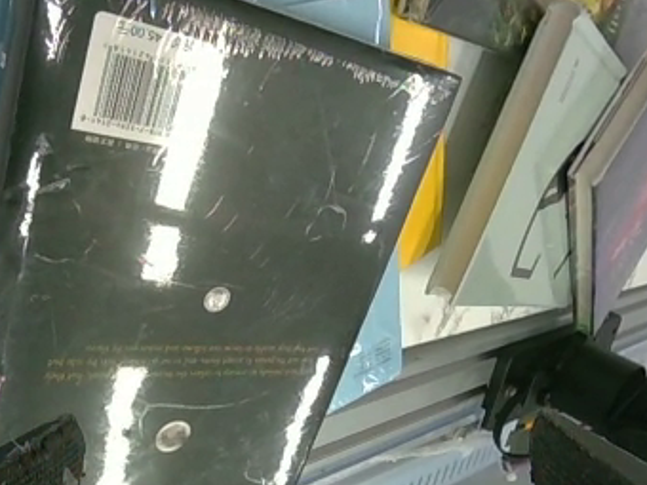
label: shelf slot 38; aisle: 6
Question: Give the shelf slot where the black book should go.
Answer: The black book should go in shelf slot 38.

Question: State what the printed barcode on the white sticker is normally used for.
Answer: It is normally scanned to identify the item, such as when it is sold.

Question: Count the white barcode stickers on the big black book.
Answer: There is one white barcode sticker on the black book.

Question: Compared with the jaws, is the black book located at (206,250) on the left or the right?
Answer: left

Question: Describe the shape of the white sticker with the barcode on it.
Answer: Rectangular

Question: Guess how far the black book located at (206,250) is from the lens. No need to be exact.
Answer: 24 cm

